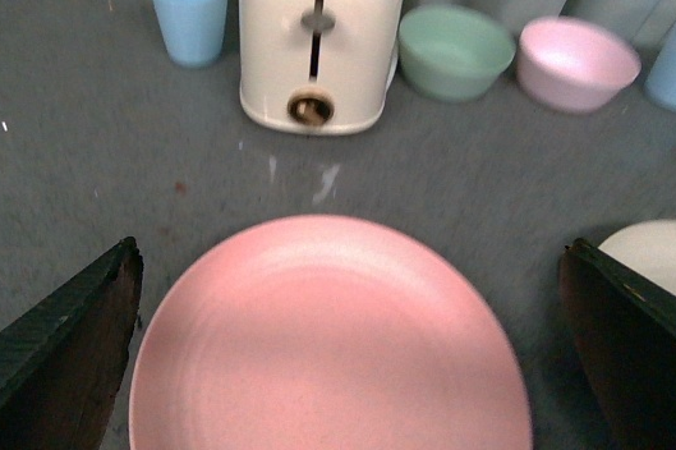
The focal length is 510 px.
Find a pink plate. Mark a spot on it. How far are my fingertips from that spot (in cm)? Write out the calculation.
Where the fingertips would meet: at (347, 258), depth ≈ 10.2 cm
Pink plate: at (318, 331), depth ≈ 34.6 cm
Ahead = object depth - fingertip depth = 34.6 - 10.2 = 24.4 cm
Right of the fingertips ≈ 0.2 cm
Down from the fingertips ≈ 10.2 cm
Total distance = √(ahead² + right² + down²) = √(24.4² + 0.2² + 10.2²) = 26.4 cm
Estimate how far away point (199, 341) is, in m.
0.34
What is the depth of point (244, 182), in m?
0.44
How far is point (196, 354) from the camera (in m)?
0.33
